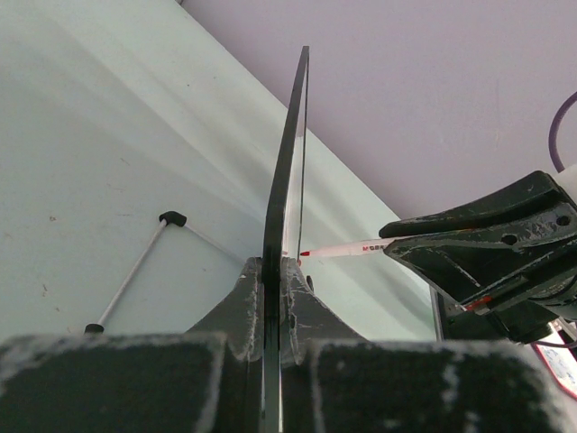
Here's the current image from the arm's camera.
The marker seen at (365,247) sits 27.8 centimeters from the camera.
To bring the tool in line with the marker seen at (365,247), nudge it right.
